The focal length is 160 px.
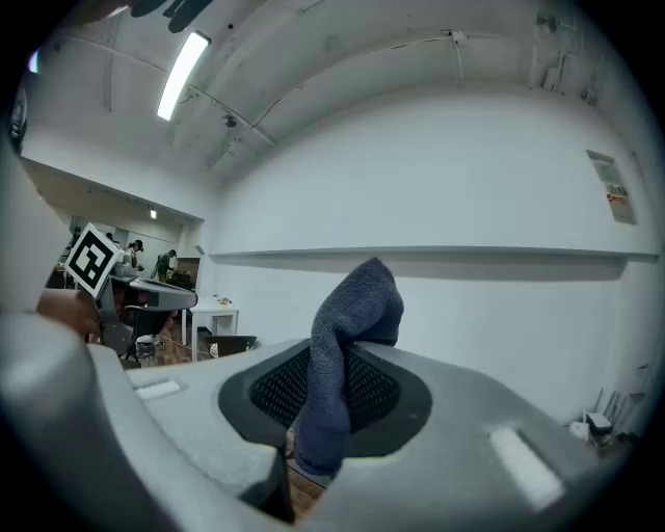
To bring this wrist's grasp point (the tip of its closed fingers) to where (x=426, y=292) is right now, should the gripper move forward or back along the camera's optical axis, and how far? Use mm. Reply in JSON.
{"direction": "forward", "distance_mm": 719}

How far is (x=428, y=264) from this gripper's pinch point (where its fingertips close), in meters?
0.95

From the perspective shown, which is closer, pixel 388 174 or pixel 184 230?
pixel 388 174

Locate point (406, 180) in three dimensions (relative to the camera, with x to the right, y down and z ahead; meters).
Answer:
(0.473, -0.506, 0.842)

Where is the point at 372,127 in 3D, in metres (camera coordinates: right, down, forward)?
(0.360, -1.135, 1.049)

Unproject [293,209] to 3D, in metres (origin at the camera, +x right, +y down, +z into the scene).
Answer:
(-0.321, -0.478, 1.345)

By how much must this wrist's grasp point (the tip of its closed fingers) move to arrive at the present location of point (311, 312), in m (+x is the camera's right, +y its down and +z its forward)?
(-0.142, 0.348, 1.133)

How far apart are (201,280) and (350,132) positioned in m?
3.34

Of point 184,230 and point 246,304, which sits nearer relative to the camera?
point 246,304

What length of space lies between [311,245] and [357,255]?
0.35 metres

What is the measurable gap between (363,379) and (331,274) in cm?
111.7

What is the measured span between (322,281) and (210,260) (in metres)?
2.67

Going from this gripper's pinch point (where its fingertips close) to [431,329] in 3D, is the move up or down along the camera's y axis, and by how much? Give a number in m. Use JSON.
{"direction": "down", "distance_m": 0.333}

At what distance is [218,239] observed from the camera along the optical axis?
7.427 ft

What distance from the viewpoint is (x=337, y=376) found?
0.09 m

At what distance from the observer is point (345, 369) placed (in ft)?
0.31

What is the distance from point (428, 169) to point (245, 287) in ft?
7.05

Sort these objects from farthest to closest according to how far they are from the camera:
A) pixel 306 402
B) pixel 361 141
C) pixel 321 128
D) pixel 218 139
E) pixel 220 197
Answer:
pixel 220 197
pixel 218 139
pixel 321 128
pixel 361 141
pixel 306 402

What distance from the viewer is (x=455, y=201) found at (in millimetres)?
676

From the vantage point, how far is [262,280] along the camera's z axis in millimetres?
1662

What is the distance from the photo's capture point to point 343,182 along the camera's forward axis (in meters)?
1.10

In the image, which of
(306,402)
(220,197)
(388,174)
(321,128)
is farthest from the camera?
(220,197)

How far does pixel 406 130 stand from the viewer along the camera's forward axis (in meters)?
0.88

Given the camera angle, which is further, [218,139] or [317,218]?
[218,139]

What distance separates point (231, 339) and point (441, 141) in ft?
7.28

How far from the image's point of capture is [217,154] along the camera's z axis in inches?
85.67

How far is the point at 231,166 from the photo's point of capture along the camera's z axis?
2.44 m
